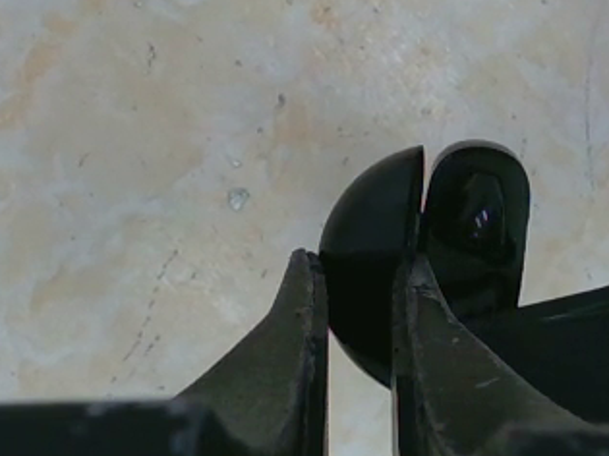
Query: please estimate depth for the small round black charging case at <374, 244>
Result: Depth: 0.136 metres.
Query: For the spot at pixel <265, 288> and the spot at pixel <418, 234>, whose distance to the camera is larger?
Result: The spot at pixel <265, 288> sits farther back.
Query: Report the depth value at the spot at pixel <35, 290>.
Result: Approximately 0.300 metres.
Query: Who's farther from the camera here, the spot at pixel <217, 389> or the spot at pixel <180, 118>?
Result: The spot at pixel <180, 118> is deeper.
